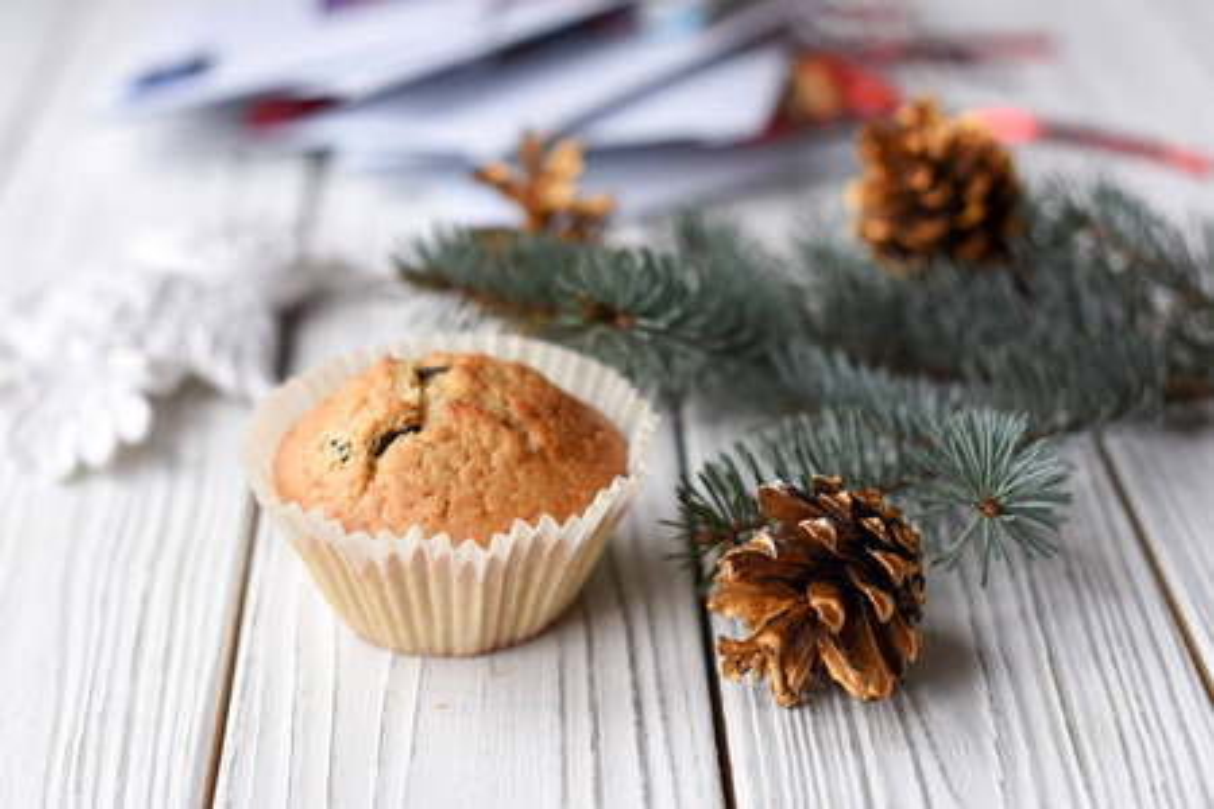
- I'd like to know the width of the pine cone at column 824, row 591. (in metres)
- Best guess: 0.040 metres.
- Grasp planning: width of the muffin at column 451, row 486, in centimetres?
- About 7.2 centimetres.
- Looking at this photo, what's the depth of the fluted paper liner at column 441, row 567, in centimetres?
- 36.4 centimetres or so.
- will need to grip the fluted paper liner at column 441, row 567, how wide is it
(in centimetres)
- Best guess: 6.5 centimetres.
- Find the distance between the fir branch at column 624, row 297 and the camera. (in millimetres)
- Its depth is about 402 millimetres.
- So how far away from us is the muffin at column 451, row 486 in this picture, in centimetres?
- Its depth is about 36.8 centimetres.
